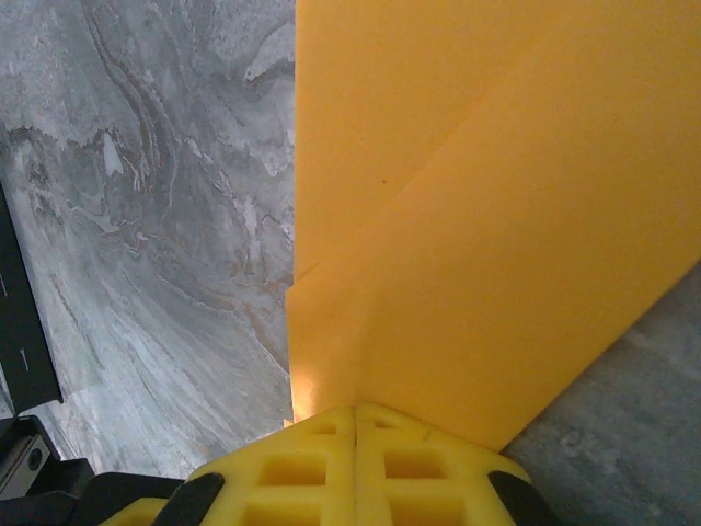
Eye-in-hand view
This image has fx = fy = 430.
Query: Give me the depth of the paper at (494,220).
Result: 2.4 inches
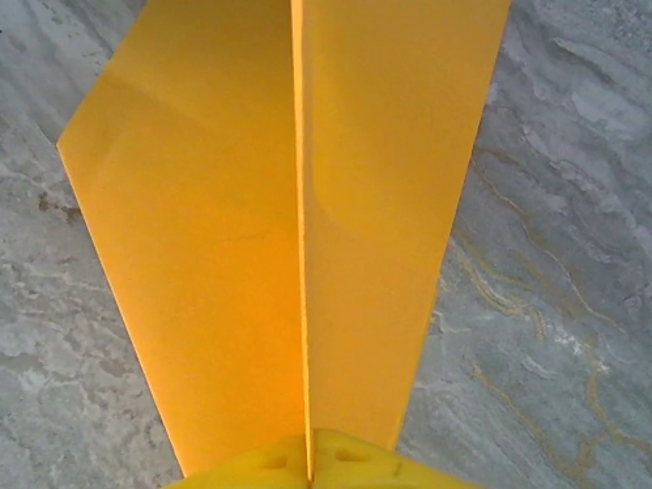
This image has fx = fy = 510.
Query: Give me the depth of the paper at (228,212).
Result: 4.8 inches
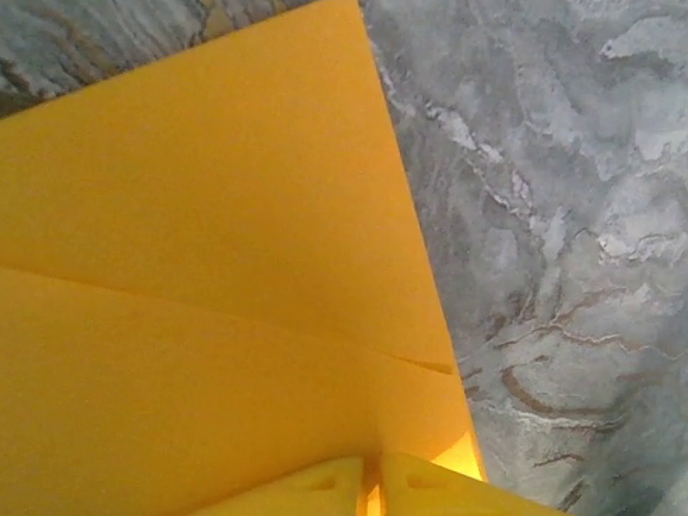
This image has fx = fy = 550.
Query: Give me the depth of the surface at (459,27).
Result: 3.1 inches
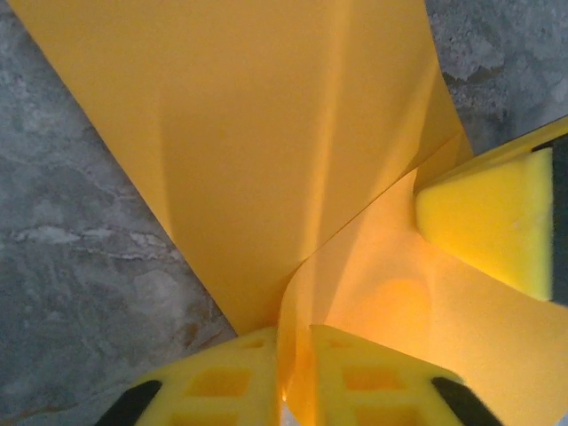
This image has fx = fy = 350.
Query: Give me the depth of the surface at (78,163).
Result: 2.9 inches
